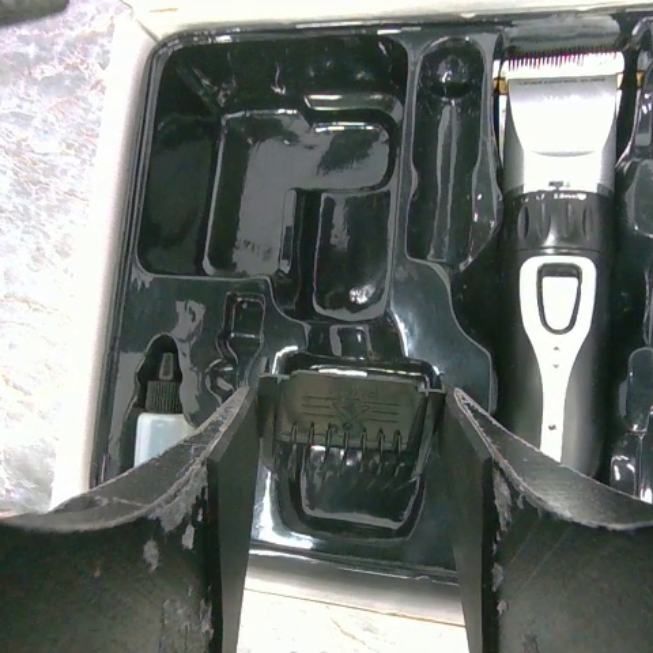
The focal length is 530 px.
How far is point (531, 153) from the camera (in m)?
0.183
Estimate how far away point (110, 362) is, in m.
0.200
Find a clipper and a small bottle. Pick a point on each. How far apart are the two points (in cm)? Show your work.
Clipper: pixel (561, 98), depth ≈ 18.9 cm
Small bottle: pixel (162, 427), depth ≈ 19.5 cm
Gap across the image ≈ 18.7 cm
Depth gap = 19.5 - 18.9 = 0.6 cm
Distance = √(gap across the image² + depth gap²) = √(18.7² + 0.6²) = 18.7 cm
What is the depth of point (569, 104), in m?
0.188
